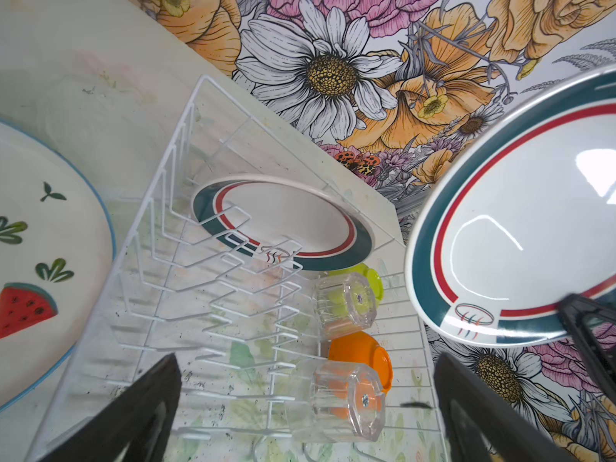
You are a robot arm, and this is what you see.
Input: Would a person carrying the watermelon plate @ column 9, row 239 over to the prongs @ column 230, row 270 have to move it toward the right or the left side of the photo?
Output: right
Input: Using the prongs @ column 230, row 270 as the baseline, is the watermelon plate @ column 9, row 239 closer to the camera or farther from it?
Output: closer
